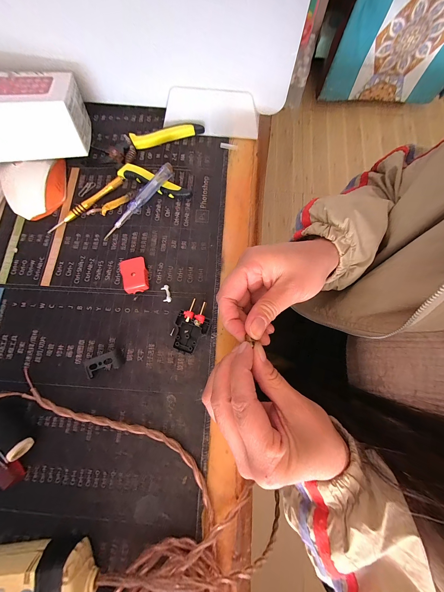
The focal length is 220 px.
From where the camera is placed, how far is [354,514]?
6.38 inches

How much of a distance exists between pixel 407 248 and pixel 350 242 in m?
0.050

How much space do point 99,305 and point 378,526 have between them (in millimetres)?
315

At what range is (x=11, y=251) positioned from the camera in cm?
27.7

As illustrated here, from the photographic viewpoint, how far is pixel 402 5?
2.931 ft

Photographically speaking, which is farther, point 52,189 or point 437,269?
point 52,189

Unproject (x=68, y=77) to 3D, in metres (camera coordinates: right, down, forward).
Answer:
(-0.190, -0.268, 0.268)

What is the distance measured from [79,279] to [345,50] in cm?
164.1

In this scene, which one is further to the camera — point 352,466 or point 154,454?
point 154,454

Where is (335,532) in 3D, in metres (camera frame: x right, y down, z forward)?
(0.084, 0.176, 0.162)

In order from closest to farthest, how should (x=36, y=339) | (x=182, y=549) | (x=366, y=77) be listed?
(x=182, y=549) → (x=36, y=339) → (x=366, y=77)

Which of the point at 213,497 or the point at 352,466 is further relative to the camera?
the point at 213,497

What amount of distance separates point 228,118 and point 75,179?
9.03 inches

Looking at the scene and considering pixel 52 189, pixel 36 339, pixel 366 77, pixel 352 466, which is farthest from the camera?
pixel 366 77

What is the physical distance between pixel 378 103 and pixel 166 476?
6.179 ft

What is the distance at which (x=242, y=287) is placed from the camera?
7.32 inches

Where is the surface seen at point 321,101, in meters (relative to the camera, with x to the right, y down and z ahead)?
(0.574, -1.118, 1.250)

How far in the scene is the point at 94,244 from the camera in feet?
0.915

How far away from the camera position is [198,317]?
0.785 feet

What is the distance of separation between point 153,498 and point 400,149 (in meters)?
0.481

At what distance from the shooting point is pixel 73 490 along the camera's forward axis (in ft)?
0.704

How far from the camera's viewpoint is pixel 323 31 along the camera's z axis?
1.073 metres

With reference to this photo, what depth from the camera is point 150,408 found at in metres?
0.230
